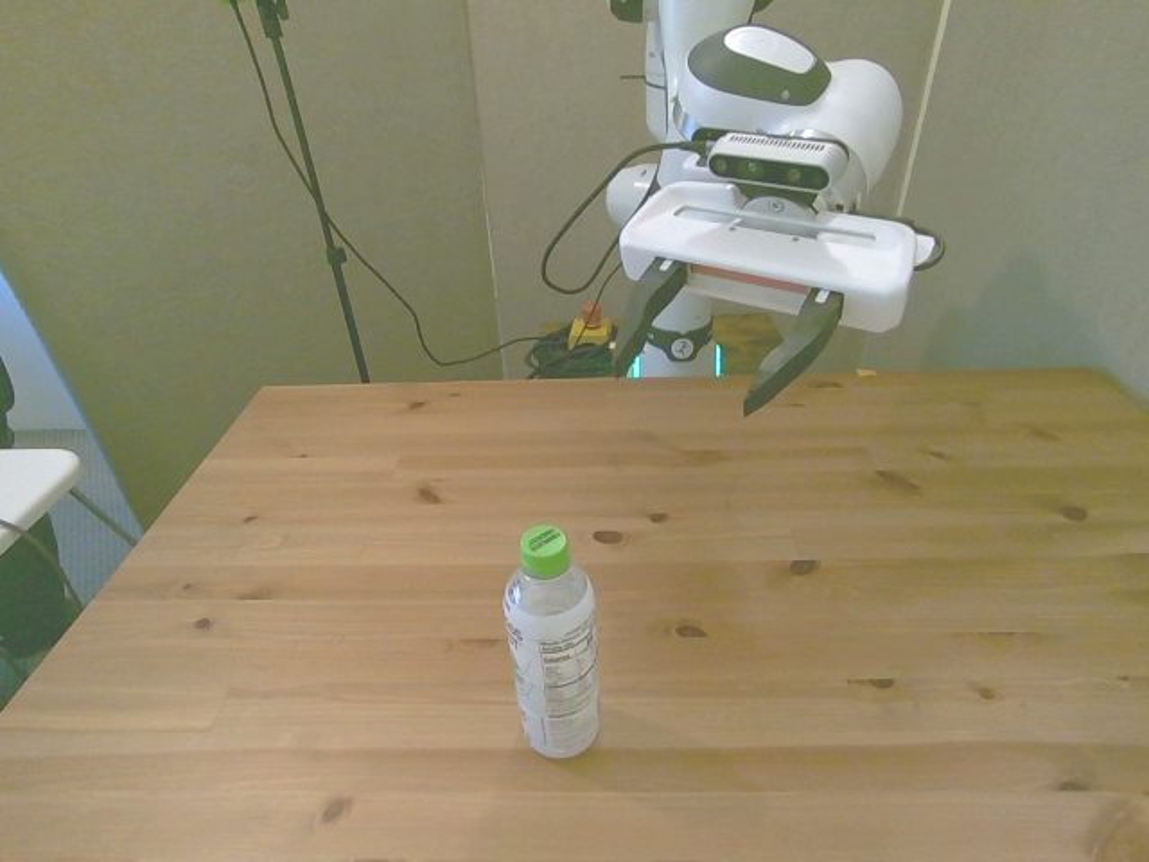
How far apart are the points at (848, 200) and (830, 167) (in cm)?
2.5
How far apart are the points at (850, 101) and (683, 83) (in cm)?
12.5
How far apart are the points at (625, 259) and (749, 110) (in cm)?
14.6
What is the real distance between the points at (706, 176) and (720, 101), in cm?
6.1
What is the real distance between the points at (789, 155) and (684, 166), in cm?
7.9
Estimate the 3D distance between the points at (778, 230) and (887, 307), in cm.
9.7
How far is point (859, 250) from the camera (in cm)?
44.8
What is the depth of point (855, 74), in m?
0.539
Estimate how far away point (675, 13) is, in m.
0.677
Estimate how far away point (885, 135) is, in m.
0.522
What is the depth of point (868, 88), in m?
0.527
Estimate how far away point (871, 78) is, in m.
0.537
